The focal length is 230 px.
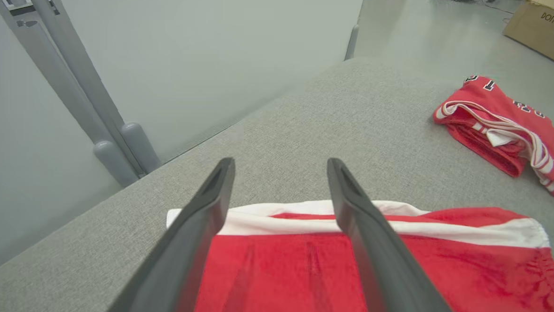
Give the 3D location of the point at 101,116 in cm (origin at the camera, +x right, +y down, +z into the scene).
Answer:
(-35.1, -7.8, 44.2)

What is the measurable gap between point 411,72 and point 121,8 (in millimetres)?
550

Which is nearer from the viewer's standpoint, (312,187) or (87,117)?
(312,187)

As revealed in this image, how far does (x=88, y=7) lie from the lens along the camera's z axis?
336mm

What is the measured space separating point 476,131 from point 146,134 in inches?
24.77

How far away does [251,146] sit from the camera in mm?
300

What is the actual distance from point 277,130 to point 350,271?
19.9 cm

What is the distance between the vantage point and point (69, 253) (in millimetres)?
201

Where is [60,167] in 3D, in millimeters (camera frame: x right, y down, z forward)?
(-419, 23, 422)

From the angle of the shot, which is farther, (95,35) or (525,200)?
(95,35)

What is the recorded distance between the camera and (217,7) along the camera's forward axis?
492 millimetres

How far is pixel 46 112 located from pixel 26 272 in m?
0.30

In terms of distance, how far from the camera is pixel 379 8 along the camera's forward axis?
2.22 metres

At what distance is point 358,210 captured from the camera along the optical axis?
7.8cm

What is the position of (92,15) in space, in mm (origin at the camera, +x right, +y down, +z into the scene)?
(-298, -227, 346)

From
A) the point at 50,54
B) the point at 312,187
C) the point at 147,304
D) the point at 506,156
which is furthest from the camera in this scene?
the point at 50,54

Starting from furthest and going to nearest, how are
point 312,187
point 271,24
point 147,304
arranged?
point 271,24, point 312,187, point 147,304

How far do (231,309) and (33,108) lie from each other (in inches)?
17.56

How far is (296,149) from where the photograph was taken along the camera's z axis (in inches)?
11.44

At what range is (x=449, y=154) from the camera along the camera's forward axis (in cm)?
29.3

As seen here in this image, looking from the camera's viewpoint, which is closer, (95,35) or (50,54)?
(50,54)

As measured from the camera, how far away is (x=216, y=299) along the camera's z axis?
17.0 centimetres

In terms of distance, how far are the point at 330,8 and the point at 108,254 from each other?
2.950ft
